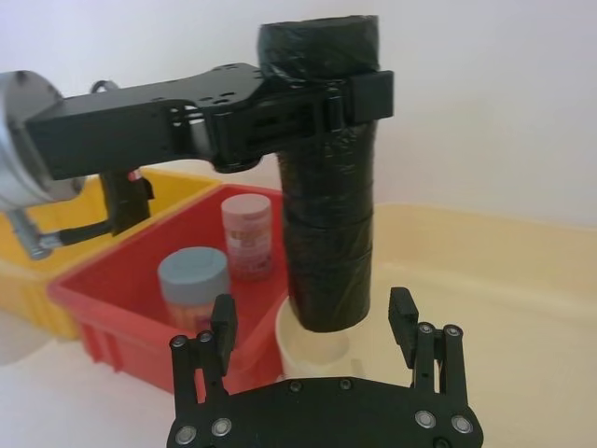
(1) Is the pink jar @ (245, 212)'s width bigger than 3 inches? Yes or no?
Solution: No.
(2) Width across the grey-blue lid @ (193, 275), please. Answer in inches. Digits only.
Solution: 2
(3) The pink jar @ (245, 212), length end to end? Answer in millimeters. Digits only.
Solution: 88
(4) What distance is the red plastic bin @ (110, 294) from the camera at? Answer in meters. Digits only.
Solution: 0.31
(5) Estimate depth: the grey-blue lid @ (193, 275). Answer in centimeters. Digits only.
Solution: 26
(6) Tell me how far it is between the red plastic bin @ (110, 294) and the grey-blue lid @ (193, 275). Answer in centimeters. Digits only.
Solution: 11
